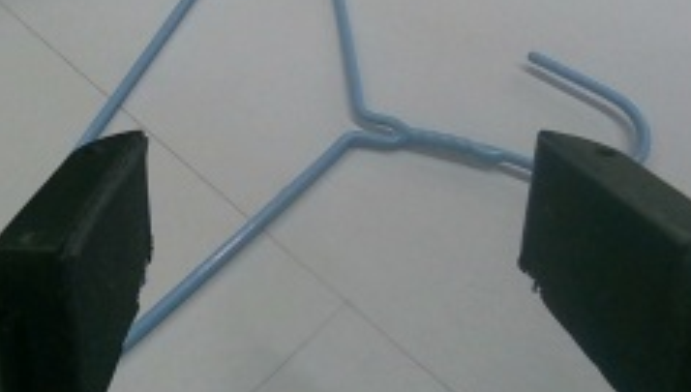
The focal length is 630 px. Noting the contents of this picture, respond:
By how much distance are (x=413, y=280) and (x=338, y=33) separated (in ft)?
0.40

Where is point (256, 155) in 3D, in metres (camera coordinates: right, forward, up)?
(-0.033, 0.233, 0.015)

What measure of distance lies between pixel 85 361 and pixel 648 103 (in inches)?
9.03

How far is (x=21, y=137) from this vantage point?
0.24 metres

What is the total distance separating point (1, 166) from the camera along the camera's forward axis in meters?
0.23

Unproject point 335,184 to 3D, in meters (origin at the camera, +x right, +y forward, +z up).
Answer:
(-0.004, 0.224, 0.004)

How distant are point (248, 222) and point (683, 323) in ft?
0.51

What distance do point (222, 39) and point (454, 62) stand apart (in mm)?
101

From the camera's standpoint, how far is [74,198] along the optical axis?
0.256ft

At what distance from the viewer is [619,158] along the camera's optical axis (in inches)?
3.80

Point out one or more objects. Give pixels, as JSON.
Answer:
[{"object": "lone hanger", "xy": [381, 135]}]

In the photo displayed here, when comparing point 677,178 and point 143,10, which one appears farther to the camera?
point 143,10

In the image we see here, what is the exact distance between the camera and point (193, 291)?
7.87 inches

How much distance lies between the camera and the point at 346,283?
0.20 meters

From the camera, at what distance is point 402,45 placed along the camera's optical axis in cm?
26.6

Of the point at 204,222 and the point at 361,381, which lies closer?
the point at 361,381

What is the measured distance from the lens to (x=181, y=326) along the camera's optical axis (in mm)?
194

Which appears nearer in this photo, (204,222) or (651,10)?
(204,222)
